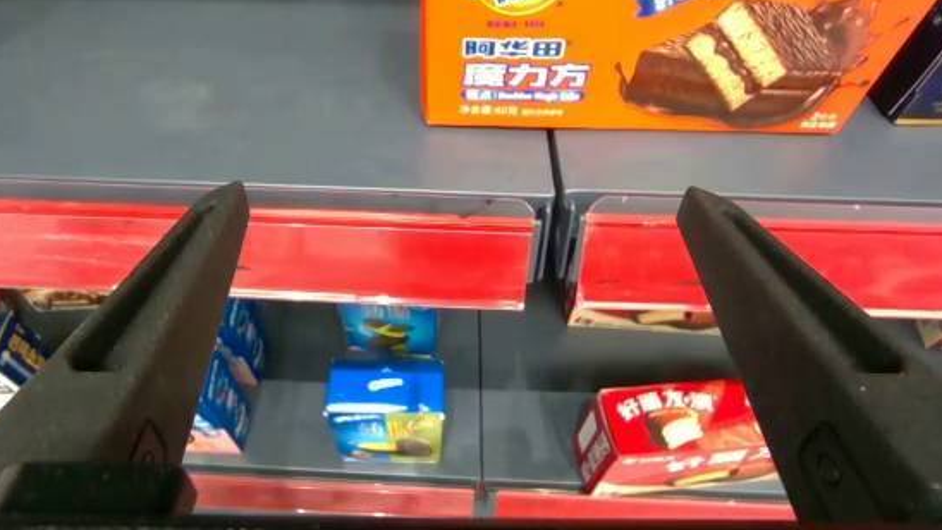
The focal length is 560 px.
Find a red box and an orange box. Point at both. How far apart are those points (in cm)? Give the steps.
Red box: pixel (667, 436), depth ≈ 46.7 cm
Orange box: pixel (691, 19), depth ≈ 20.9 cm
Difference in the image plane ≈ 27.6 cm
Depth difference = 46.7 - 20.9 = 25.8 cm
Distance = sqrt(difference in the image plane^2 + depth difference^2) = sqrt(27.6^2 + 25.8^2) = 37.8 cm
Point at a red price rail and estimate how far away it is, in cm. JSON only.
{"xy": [863, 195], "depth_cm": 22.4}
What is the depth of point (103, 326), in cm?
8.1
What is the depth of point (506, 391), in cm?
60.4
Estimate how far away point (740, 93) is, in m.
0.232
